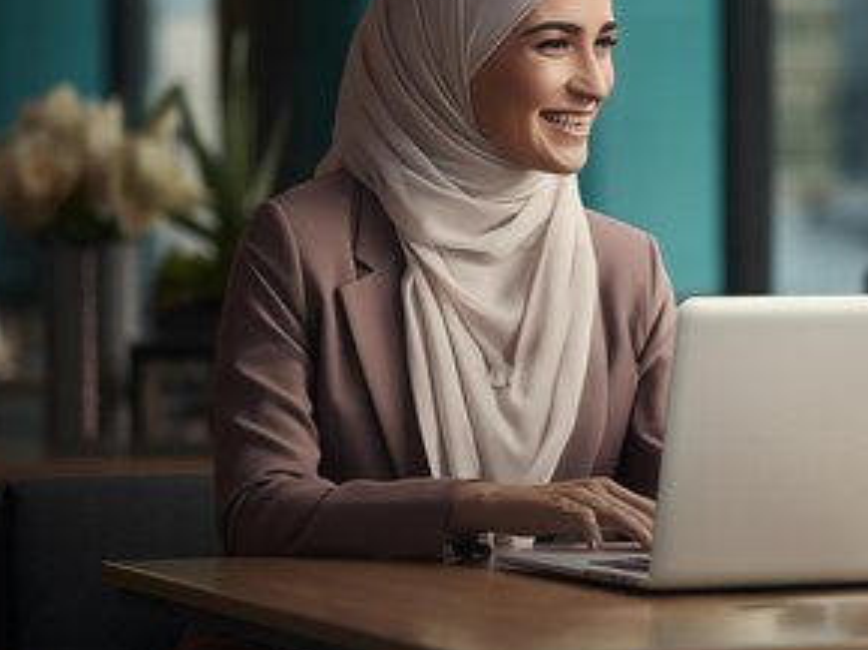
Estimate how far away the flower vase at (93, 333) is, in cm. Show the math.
Edge pixels: (93, 245), (93, 452)
Real span ≈ 34.6 cm
Apparent span = 452 − 245 = 207 px
Focal length ≈ 3090 px
Depth = focal length × real span ÷ apparent span = 3090 × 34.6 ÷ 207 = 516.5 cm
